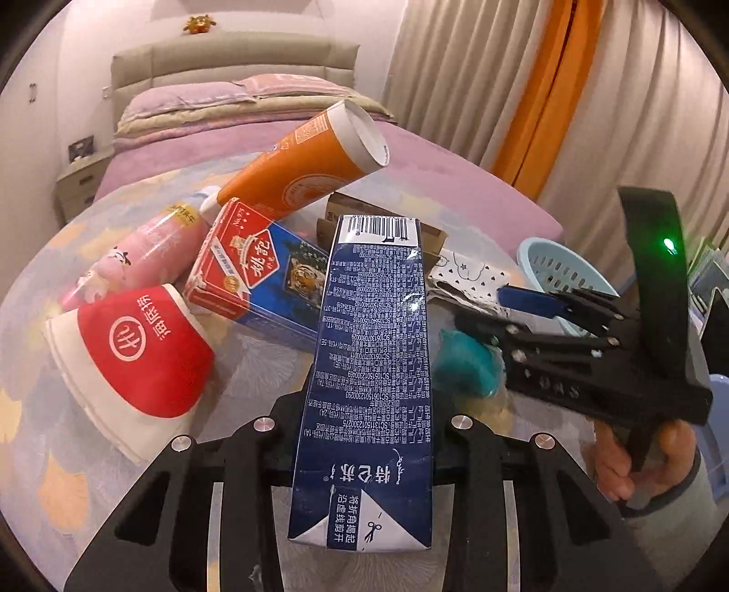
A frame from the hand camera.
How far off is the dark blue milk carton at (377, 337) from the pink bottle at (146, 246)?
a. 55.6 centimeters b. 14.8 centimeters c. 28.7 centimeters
b
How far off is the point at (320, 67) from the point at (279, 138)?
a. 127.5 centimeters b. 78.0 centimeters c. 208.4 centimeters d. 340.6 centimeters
a
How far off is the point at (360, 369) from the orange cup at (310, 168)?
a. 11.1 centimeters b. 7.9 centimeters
a
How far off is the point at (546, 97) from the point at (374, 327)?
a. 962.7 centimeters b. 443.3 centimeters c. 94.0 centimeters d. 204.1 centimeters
d
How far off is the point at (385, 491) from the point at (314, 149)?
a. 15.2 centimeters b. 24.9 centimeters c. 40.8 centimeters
a
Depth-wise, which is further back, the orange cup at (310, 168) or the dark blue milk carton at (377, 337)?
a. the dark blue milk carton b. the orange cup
b
